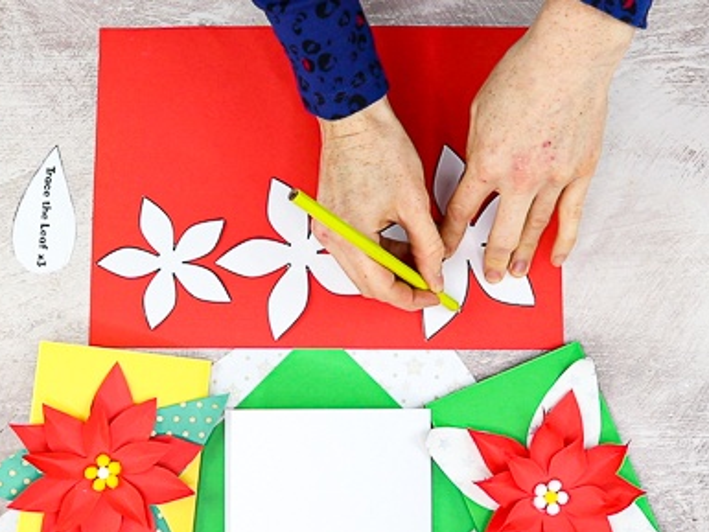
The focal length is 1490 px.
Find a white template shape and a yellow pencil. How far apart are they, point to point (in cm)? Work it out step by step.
White template shape: pixel (466, 253), depth ≈ 96.9 cm
Yellow pencil: pixel (367, 245), depth ≈ 89.1 cm
Offset in the image plane ≈ 6.7 cm
Depth offset = 96.9 - 89.1 = 7.8 cm
Distance = sqrt(offset in the image plane^2 + depth offset^2) = sqrt(6.7^2 + 7.8^2) = 10.3 cm
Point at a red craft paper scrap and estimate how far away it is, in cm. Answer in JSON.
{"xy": [238, 185], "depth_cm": 97.7}
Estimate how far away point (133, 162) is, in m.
0.979
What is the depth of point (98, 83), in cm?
98.5
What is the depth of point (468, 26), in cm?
97.7
